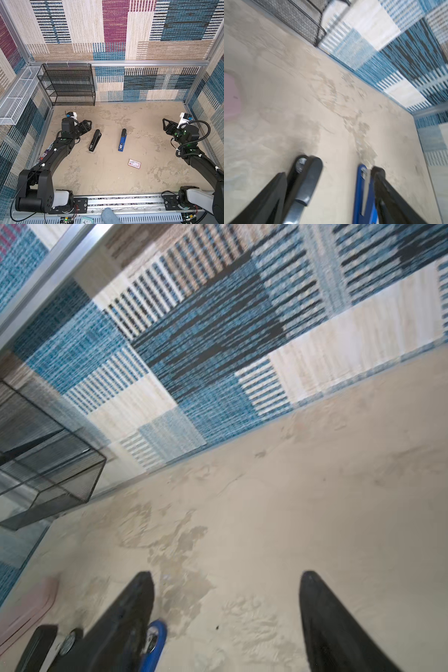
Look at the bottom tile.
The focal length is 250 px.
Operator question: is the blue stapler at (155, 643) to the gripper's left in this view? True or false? true
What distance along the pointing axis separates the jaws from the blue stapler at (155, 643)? 122 millimeters
